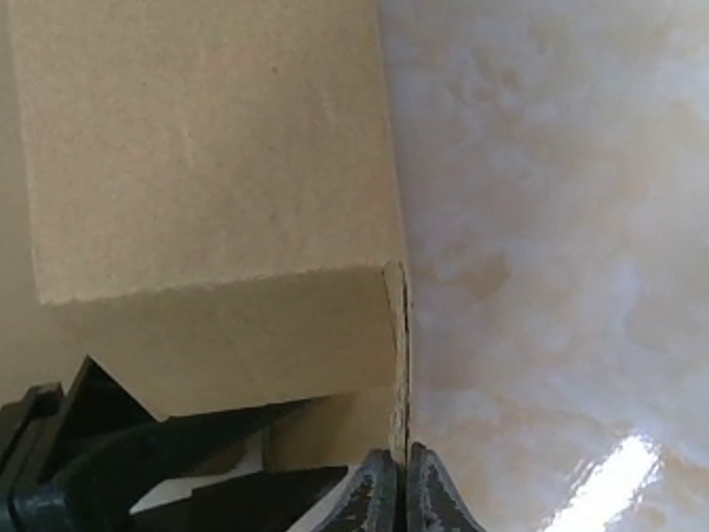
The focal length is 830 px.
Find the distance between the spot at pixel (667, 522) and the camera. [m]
0.300 m.

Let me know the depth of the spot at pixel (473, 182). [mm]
319 mm from the camera.

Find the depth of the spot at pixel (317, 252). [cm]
Depth: 14.2 cm.

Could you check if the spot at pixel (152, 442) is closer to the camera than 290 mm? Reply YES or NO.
YES.

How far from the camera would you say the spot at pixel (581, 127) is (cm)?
The depth is 31.3 cm.

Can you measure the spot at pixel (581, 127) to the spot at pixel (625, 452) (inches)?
Around 4.9 in, point to point.

